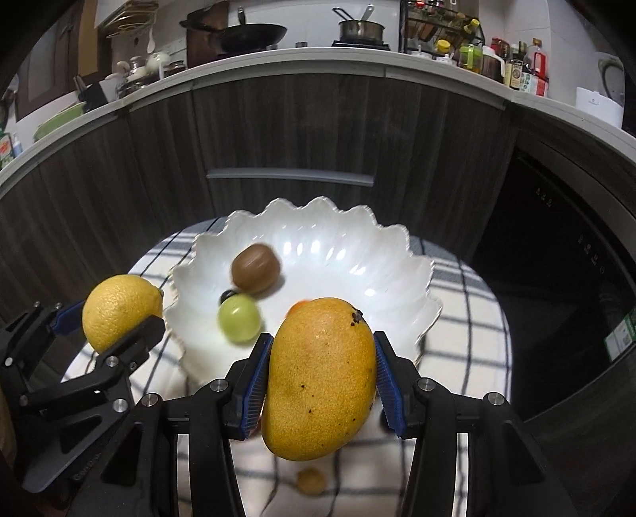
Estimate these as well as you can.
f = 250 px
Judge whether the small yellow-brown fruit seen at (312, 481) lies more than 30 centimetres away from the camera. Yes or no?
no
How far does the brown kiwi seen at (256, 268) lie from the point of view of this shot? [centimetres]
about 27.3 centimetres
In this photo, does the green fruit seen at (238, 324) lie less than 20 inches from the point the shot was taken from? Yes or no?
yes
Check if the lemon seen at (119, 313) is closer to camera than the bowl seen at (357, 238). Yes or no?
yes
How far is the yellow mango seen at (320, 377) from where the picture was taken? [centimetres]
about 8.6 centimetres
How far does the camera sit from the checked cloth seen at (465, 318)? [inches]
about 11.0 inches
